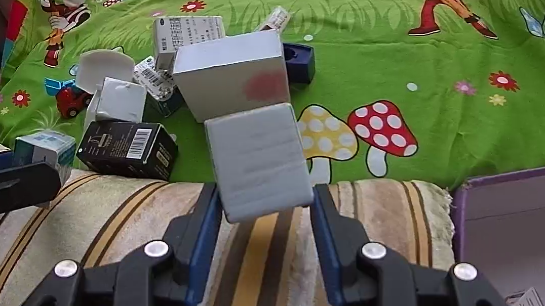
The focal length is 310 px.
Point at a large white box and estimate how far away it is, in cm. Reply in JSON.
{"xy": [232, 74], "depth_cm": 23.8}
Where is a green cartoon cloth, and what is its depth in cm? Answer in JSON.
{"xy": [460, 62], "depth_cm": 27.2}
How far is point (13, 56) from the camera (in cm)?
38.9
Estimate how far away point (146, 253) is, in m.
0.074
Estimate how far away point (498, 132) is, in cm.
21.3
